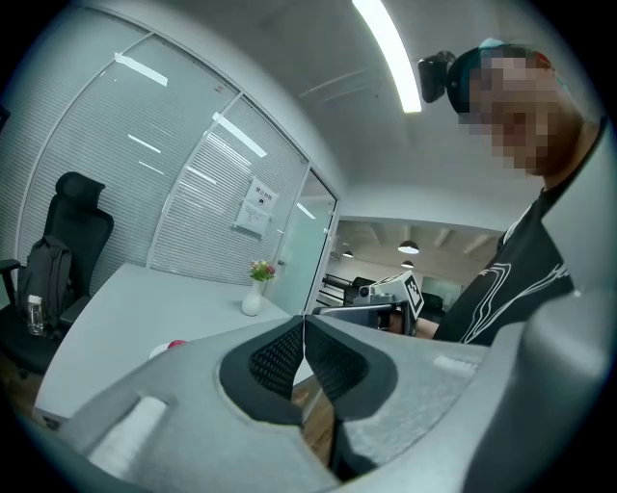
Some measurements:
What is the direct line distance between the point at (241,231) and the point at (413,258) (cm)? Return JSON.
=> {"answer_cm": 677.3}
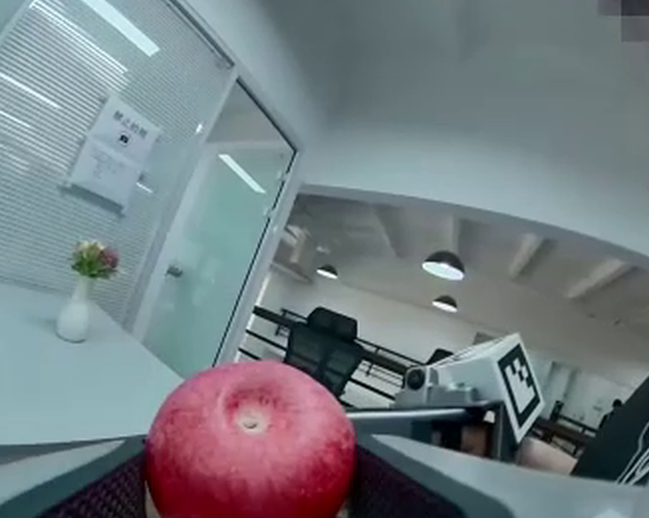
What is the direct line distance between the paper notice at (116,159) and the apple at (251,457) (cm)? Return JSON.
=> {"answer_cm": 157.5}
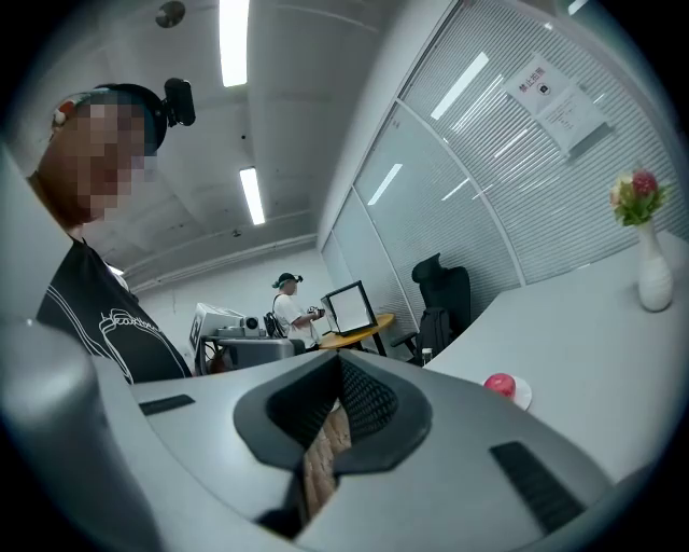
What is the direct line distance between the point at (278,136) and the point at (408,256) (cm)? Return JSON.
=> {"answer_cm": 256.4}
